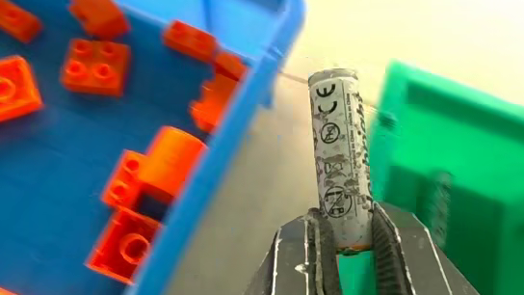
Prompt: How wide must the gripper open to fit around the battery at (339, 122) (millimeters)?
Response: 13 mm or so.

